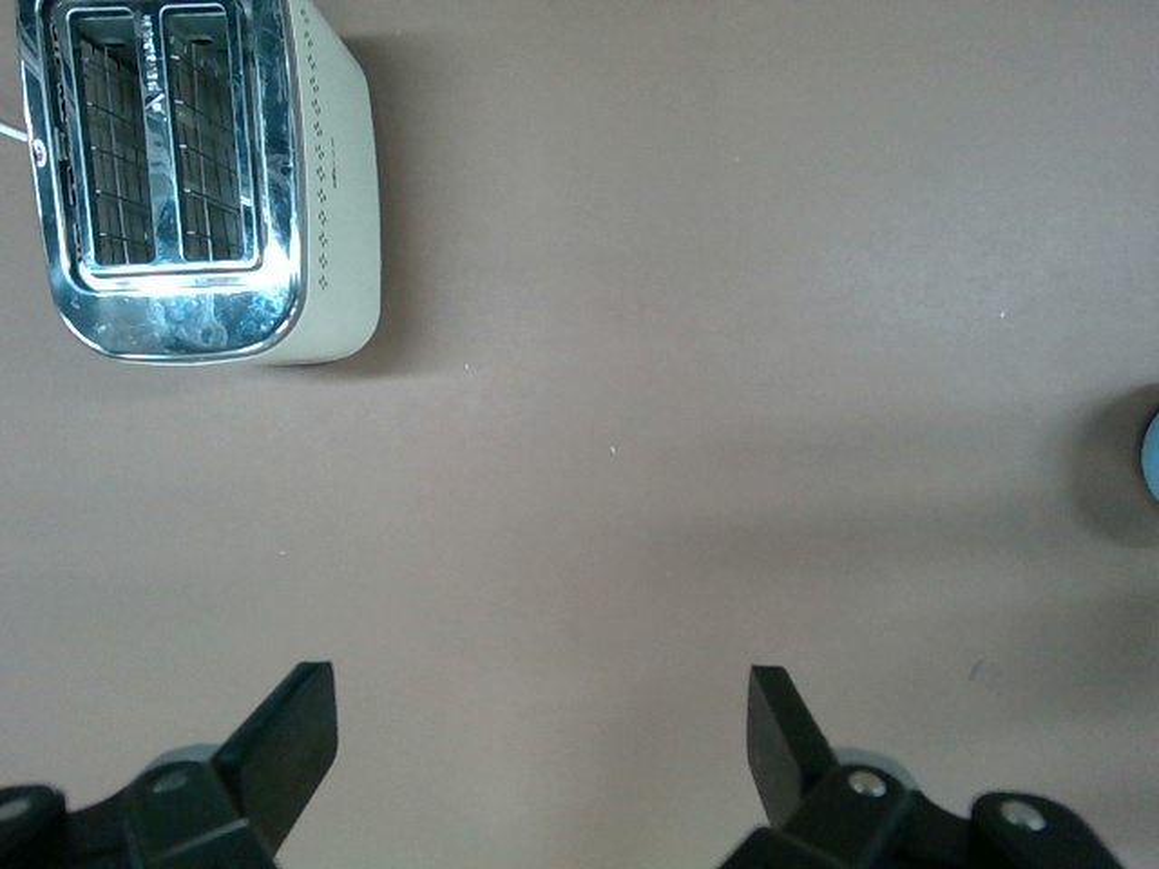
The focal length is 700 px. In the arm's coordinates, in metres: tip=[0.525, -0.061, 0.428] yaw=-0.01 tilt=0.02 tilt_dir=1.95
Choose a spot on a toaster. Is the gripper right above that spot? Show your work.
Toaster: at (203, 134)
Spot straight below the gripper: (578, 482)
Offset right in the image ≈ -0.221 m
Offset up in the image ≈ 0.236 m
Image right, in the arm's axes = (cos(yaw), sin(yaw)) = (cos(-0.01), sin(-0.01)) = (1.000, -0.010)
Image up, in the arm's axes = (-sin(yaw), cos(yaw)) = (0.010, 1.000)
Move = offset right × image right + offset up × image up = -0.221 × (1.000, -0.010) + 0.236 × (0.010, 1.000) = (-0.219, 0.238) m
Target = tip + move = (0.525, -0.061) + (-0.219, 0.238) = (0.306, 0.177) m
Length of the move = √((-0.219)² + 0.238²) = 0.323 m
Lined up (within 0.02 m)? 0.323 ≥ 0.02, so no
